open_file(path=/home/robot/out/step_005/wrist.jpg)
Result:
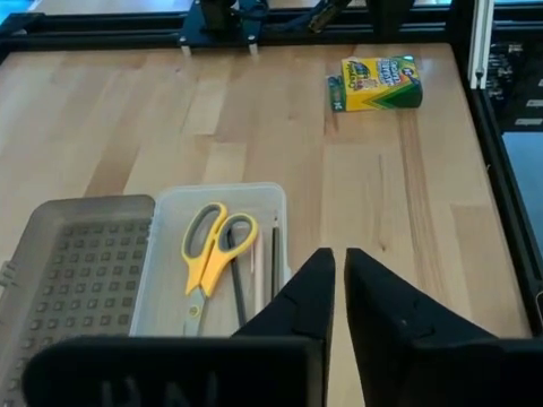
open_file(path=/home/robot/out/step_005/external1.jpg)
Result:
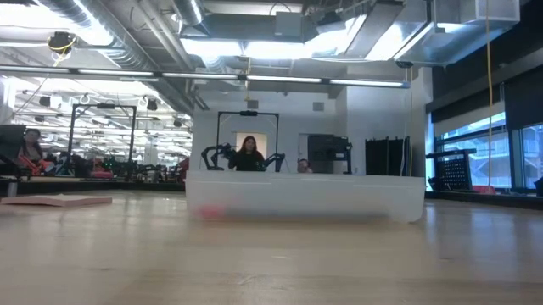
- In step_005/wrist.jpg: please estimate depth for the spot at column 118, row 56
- 620 millimetres
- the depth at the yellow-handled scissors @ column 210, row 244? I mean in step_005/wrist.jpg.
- 365 millimetres
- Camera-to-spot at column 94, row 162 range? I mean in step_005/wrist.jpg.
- 487 millimetres
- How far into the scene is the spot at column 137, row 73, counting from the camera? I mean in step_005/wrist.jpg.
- 585 millimetres
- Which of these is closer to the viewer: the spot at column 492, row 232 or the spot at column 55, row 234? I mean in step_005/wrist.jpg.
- the spot at column 492, row 232
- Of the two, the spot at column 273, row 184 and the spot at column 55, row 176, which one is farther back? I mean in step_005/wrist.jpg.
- the spot at column 55, row 176
